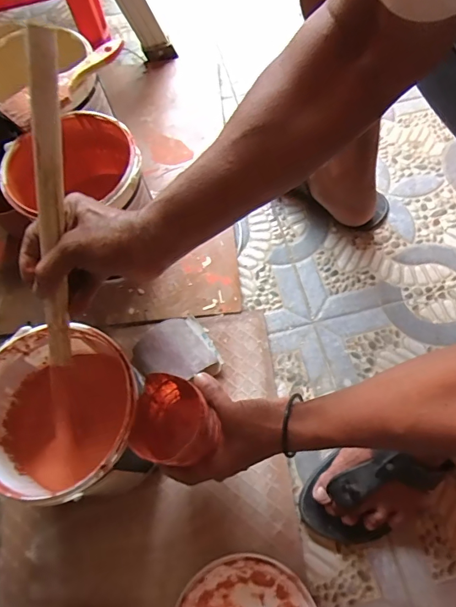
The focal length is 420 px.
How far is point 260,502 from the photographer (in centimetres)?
54.9

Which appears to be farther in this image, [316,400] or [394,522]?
[394,522]

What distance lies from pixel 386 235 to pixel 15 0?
79.3 cm

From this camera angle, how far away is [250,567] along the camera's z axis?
50.7 cm

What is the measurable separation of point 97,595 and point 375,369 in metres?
0.471

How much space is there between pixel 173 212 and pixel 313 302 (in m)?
0.355

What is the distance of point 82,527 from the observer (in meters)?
0.559

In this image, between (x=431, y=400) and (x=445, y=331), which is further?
(x=445, y=331)

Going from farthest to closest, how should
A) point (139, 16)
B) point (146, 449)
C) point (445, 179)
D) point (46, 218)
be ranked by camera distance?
point (139, 16) → point (445, 179) → point (146, 449) → point (46, 218)

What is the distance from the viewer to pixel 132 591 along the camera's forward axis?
0.515 metres

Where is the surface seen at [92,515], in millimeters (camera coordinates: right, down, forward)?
(-183, 286, 566)

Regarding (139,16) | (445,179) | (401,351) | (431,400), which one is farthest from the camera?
(139,16)

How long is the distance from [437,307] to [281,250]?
0.261 metres

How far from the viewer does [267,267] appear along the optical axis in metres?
0.695

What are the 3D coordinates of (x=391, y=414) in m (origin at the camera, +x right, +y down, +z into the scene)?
(0.132, 0.090, 0.339)

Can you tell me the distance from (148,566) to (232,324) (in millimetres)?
339

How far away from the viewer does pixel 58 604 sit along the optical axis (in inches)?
20.29

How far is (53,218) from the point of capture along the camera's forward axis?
375 mm

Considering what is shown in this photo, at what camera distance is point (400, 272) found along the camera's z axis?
674 millimetres

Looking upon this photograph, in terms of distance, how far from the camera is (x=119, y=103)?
83.3cm

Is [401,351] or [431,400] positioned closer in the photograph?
[431,400]

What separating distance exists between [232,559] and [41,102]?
527 mm

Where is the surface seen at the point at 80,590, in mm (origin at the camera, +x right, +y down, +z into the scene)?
(-184, 358, 522)
